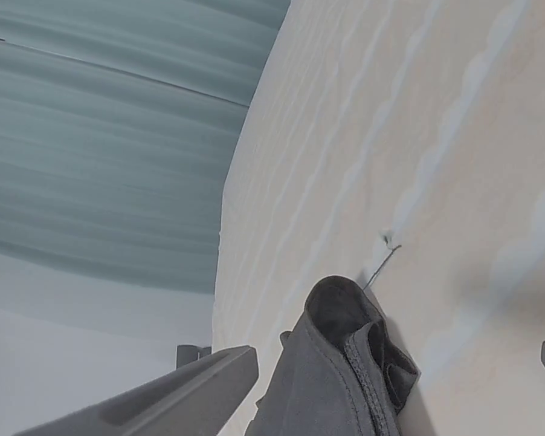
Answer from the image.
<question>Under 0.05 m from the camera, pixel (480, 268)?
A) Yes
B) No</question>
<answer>B</answer>
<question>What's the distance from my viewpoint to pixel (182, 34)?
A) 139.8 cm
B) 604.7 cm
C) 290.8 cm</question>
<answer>A</answer>
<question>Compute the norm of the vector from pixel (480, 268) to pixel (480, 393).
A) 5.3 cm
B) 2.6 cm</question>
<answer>A</answer>
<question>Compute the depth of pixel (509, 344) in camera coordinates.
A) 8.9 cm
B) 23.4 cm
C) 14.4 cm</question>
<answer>A</answer>
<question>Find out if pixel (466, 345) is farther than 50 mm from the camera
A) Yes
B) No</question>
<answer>A</answer>
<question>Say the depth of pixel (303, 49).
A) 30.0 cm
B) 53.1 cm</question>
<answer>B</answer>
